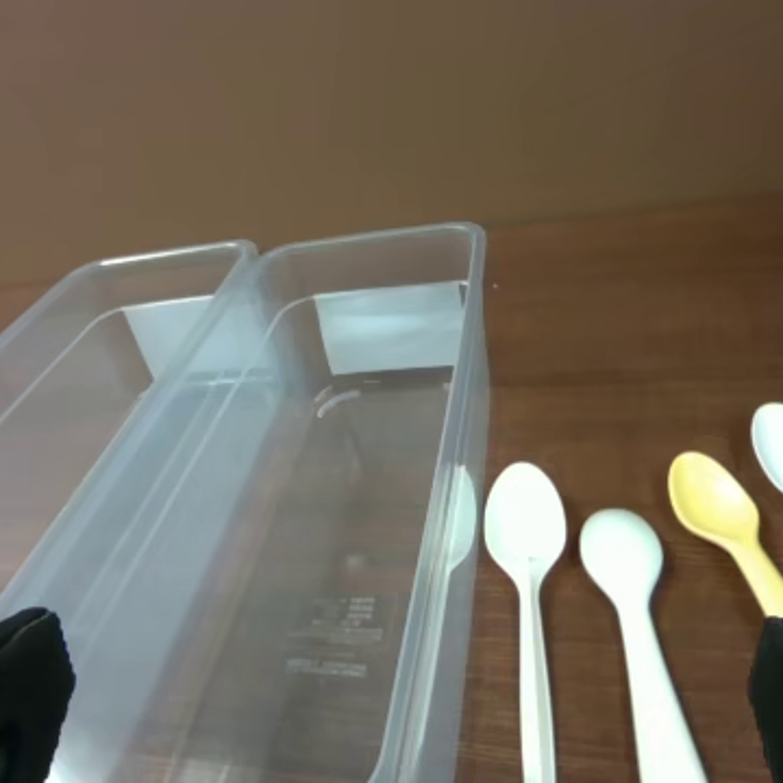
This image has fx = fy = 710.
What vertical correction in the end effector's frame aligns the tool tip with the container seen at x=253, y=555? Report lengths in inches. The up/down offset of the container seen at x=253, y=555 from the tool axis, in the gripper's own frame, is 5.9 inches down.
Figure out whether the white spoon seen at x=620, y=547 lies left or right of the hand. Confirmed: right.
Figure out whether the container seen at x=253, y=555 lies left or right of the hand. Confirmed: left.
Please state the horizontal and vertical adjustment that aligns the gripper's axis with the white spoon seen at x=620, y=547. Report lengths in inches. It's 3.6 inches right and 4.8 inches down in the gripper's frame.
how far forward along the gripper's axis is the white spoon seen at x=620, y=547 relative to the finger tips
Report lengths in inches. Roughly 7.2 inches ahead of the tips.
